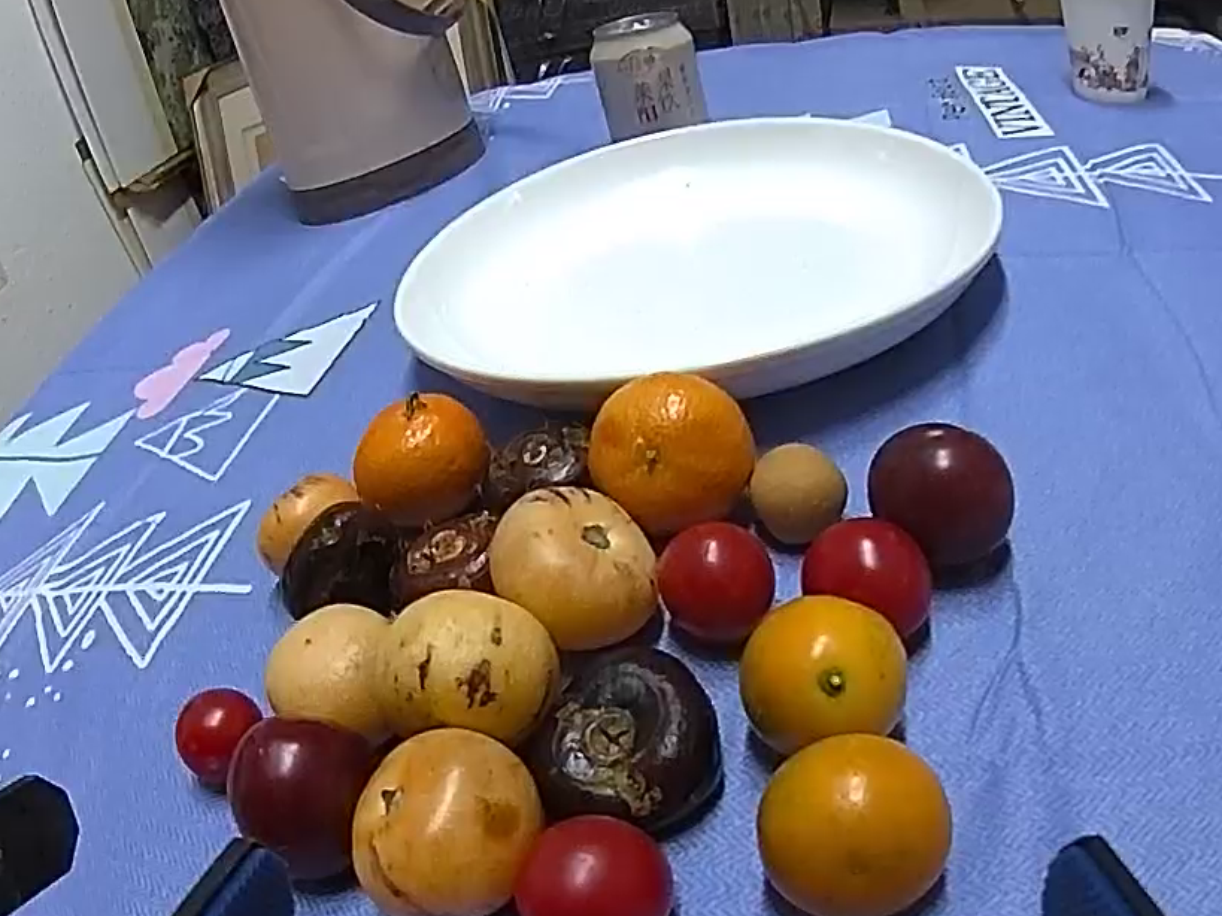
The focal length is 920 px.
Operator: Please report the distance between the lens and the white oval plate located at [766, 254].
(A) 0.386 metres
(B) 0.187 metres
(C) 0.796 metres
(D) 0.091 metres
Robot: A
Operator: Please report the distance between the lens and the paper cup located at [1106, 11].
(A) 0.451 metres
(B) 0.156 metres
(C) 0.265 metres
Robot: A
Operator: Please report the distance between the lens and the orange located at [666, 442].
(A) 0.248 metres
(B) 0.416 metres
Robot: A
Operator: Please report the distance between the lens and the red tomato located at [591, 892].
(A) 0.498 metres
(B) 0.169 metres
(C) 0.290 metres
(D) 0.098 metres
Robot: B
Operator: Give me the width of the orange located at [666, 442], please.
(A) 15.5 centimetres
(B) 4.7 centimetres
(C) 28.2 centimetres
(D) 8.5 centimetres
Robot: B
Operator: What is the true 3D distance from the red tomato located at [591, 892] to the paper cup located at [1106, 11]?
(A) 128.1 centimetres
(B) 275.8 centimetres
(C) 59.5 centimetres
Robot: C
